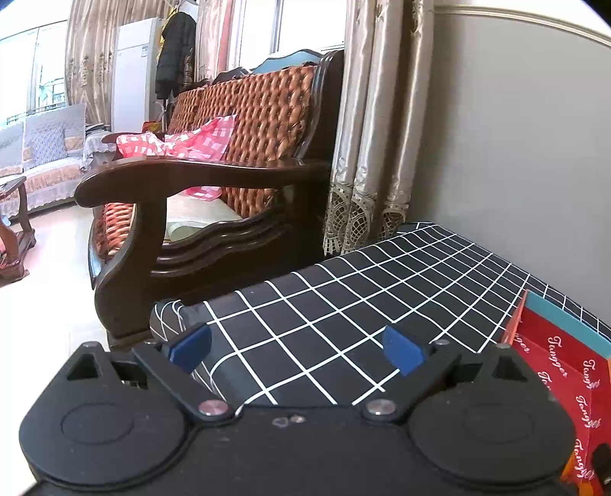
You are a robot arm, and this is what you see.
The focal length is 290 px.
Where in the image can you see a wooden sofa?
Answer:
x=214, y=183
